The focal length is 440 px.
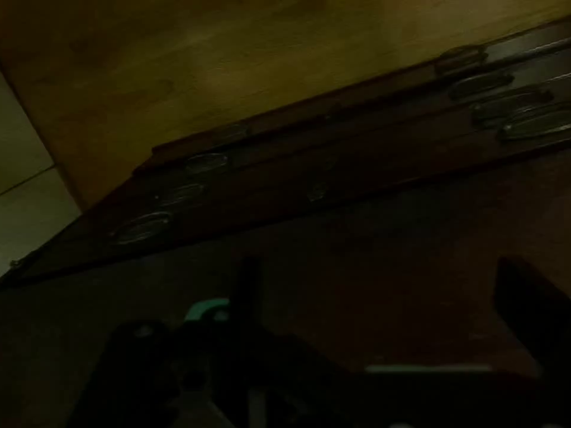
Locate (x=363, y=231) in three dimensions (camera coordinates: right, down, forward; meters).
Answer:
(0.078, 0.017, 0.429)

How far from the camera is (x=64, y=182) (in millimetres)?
1464

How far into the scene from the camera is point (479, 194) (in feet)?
1.339

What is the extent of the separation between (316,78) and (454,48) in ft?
1.182

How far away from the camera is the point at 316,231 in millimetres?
453

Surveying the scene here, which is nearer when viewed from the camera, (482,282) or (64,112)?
(482,282)

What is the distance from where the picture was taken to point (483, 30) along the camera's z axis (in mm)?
1070

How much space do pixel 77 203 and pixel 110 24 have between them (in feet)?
1.955

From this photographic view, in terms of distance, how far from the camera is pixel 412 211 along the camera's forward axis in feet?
1.395

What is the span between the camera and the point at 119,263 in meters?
0.530

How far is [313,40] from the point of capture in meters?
1.154

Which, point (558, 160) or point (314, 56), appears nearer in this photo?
point (558, 160)

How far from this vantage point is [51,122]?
1.398 metres

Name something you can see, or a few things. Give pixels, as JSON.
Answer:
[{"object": "topmost drawer", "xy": [262, 205]}]

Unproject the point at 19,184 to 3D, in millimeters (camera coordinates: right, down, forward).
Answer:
(-759, -84, 1279)

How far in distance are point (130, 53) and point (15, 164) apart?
0.462 metres

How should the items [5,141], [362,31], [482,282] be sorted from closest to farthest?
[482,282]
[362,31]
[5,141]

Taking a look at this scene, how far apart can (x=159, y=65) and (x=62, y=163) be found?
0.497 meters
